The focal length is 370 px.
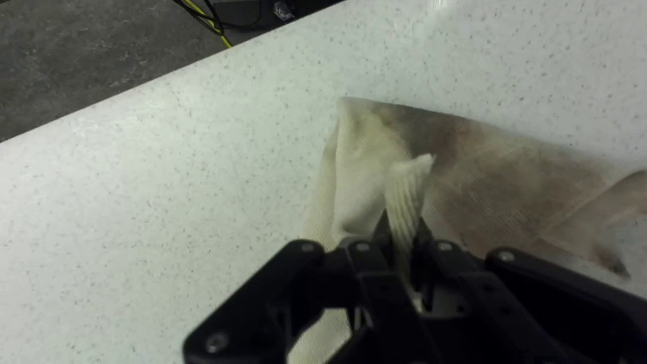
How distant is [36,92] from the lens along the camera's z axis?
1300 mm

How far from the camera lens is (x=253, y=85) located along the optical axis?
0.253 meters

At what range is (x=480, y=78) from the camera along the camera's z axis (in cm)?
23.5

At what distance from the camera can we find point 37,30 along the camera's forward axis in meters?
1.277

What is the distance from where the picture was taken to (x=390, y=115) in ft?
0.754

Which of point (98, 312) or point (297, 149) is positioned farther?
point (98, 312)

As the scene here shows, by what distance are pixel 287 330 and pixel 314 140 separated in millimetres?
166

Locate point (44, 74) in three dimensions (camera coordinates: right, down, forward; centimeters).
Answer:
(-97.4, -37.8, 128.9)

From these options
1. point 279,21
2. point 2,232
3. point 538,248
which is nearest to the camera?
point 538,248

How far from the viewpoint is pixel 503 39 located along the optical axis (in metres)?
0.232

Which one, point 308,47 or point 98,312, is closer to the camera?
point 308,47

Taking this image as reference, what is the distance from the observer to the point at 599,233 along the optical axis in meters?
0.232

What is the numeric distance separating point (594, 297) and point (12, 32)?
5.754 ft

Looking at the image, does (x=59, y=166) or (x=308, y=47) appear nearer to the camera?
(x=308, y=47)

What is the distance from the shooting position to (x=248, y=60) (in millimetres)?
252

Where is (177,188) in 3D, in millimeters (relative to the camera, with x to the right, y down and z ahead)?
(-106, 4, 267)

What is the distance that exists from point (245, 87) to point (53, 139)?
0.498 ft

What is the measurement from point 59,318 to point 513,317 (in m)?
0.323

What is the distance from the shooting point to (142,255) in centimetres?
27.4

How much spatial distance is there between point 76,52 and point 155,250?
1320 mm

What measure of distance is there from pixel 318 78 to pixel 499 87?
0.381 feet

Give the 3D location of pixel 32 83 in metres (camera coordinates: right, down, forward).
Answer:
(-1.026, -0.347, 1.300)

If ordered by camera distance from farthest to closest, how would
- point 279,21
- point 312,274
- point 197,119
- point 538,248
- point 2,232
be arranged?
1. point 279,21
2. point 2,232
3. point 197,119
4. point 538,248
5. point 312,274
